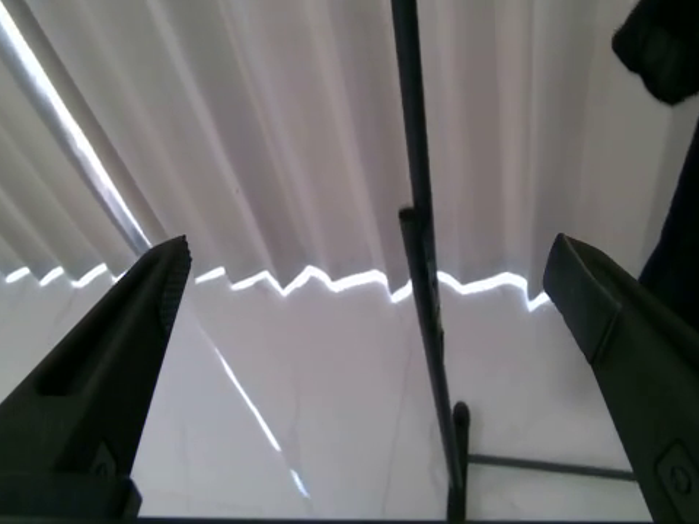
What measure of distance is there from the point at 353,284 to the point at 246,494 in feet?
2.154

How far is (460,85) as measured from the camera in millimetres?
1047

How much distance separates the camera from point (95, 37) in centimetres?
105.4

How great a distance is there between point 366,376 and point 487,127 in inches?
27.12

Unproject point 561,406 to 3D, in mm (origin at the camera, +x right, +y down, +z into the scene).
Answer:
(487, 334, 1098)

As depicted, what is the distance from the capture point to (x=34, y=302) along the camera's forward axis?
1.665 m

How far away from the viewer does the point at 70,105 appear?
121.3 centimetres

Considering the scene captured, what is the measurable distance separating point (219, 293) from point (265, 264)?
7.17 inches

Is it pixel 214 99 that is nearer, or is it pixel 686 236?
pixel 686 236

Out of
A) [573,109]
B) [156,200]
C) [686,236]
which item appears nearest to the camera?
[686,236]

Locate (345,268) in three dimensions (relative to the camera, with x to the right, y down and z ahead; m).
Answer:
(-0.011, 0.022, 1.530)

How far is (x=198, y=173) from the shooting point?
1340 mm

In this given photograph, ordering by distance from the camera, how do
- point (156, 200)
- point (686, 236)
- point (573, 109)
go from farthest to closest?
point (156, 200) → point (573, 109) → point (686, 236)

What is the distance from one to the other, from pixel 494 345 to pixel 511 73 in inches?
26.02

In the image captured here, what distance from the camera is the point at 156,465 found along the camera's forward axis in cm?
117.9

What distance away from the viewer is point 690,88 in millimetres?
511

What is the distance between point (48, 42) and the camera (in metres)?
1.084

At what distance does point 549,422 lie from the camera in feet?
3.542

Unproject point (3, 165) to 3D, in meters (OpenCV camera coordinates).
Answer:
(-1.067, -0.300, 1.406)

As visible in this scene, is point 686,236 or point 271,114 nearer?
point 686,236

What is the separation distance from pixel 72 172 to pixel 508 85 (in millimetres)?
1246

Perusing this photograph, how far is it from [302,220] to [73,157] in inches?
27.42
